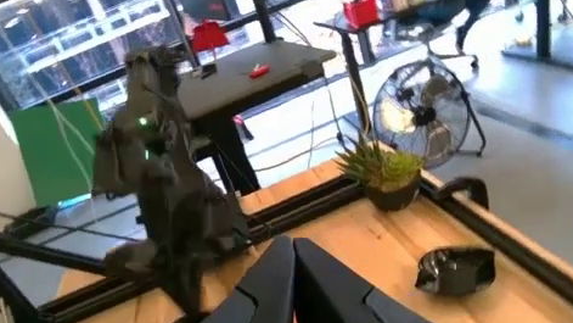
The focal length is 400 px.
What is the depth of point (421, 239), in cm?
59.3
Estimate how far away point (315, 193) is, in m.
0.769
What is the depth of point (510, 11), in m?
3.491
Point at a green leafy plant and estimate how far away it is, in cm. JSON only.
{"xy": [386, 170], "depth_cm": 64.9}
